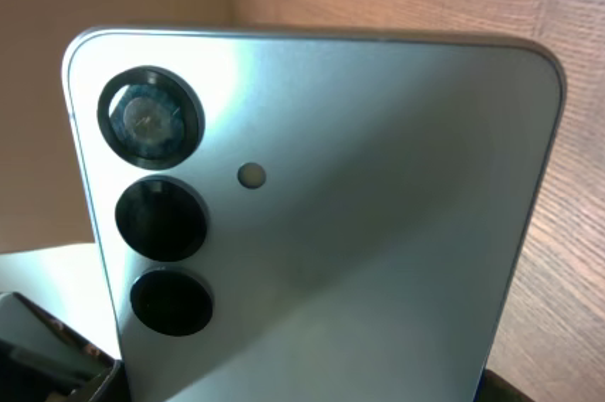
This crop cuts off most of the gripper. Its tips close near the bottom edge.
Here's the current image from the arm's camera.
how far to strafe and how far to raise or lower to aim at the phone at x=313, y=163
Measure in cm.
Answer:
Right 0.2 centimeters, up 5.1 centimeters.
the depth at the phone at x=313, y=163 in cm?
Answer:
~6.8 centimeters.
